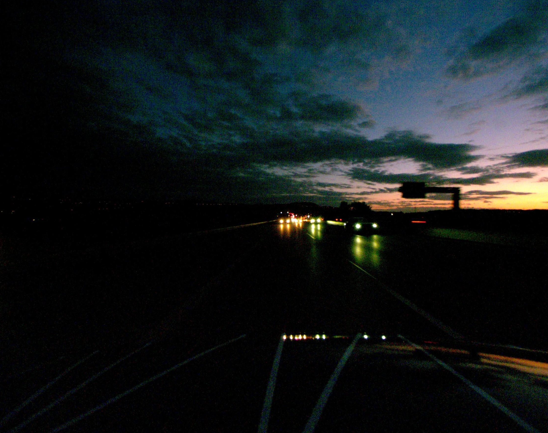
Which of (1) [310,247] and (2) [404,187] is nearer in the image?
(1) [310,247]

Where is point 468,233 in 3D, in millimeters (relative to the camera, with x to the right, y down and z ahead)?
(10833, 959, 11961)

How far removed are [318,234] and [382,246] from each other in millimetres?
8992

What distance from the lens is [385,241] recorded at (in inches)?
544

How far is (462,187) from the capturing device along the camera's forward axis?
3948 cm

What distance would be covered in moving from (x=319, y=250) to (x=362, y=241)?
4.68 metres

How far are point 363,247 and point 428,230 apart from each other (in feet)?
24.4

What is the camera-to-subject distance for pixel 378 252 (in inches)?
395

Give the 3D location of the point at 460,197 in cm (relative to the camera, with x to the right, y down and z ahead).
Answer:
(3406, -350, 3942)

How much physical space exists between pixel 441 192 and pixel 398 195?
7.98m

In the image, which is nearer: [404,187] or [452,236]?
[452,236]

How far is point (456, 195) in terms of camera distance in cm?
3991

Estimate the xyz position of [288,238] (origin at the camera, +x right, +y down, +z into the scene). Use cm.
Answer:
(118, 180, 1801)

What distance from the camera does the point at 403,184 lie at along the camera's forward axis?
39762mm

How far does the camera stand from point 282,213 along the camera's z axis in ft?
213

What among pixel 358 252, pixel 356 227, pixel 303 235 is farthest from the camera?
pixel 356 227

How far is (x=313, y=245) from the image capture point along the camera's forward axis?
13.2 metres

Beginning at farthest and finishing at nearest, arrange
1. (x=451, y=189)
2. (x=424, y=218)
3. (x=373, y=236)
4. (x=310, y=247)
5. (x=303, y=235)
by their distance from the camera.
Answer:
(x=451, y=189)
(x=424, y=218)
(x=303, y=235)
(x=373, y=236)
(x=310, y=247)

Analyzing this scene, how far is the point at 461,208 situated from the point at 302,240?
130ft

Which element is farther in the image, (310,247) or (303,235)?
(303,235)

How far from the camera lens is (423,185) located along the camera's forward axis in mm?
39465

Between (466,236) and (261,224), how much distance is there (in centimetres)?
4233

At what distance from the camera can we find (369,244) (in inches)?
499
